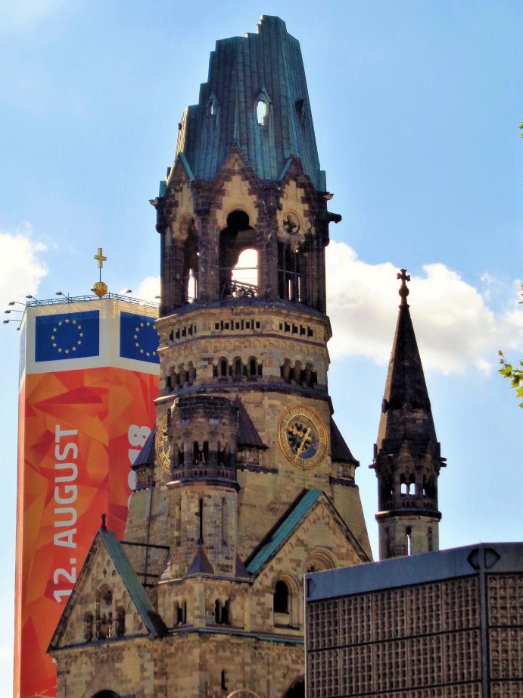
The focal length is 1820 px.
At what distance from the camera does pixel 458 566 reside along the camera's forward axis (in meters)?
79.7

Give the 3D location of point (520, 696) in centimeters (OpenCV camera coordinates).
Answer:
(1082, 1449, 7646)

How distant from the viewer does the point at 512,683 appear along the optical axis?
76.8 metres

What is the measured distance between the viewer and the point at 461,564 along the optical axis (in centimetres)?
7947

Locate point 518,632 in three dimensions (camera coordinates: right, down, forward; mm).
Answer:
(10842, 11962, 77257)

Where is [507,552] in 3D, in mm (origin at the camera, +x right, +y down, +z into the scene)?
(10504, 8662, 78041)

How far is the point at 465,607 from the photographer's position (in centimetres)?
7917

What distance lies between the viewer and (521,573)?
77.7m

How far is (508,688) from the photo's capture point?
76.7 m

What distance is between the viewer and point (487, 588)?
78.0 m

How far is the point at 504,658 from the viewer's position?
77.2 m

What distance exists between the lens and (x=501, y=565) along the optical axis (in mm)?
77918
